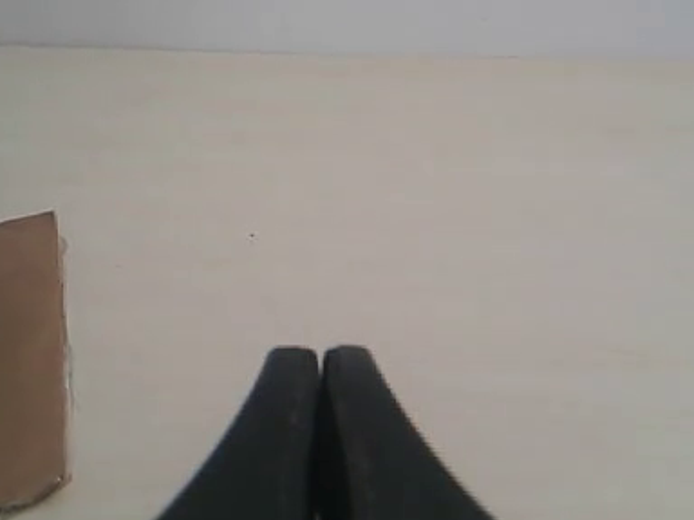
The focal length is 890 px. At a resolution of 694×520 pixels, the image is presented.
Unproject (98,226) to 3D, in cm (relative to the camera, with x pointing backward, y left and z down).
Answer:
(-49.9, 14.0, -1.9)

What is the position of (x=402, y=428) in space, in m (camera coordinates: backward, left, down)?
(-0.096, -0.006, 0.017)

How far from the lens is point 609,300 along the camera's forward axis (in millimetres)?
467

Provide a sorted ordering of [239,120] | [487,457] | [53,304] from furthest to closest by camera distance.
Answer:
[239,120] → [53,304] → [487,457]

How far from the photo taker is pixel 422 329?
0.440 m

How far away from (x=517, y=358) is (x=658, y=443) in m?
0.069

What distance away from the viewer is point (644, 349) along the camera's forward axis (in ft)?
1.437

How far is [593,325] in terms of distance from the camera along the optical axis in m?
0.449

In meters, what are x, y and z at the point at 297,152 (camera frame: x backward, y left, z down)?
(-0.576, 0.032, -0.070)

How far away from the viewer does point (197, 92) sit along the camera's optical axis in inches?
25.23

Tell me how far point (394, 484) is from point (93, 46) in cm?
67.7

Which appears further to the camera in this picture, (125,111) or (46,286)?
(125,111)

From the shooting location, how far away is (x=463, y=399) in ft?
1.326

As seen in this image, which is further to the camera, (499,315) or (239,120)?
(239,120)

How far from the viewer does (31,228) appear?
1.602ft

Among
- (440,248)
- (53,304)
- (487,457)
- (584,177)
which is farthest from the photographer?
(584,177)

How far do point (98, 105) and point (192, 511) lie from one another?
0.578 m

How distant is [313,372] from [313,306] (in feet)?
1.129

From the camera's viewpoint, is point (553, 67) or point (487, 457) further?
point (553, 67)

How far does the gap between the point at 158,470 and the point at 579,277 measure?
0.793ft

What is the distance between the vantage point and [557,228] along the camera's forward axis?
51.9cm

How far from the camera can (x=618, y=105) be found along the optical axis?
2.149 ft

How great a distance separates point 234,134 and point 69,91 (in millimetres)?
138
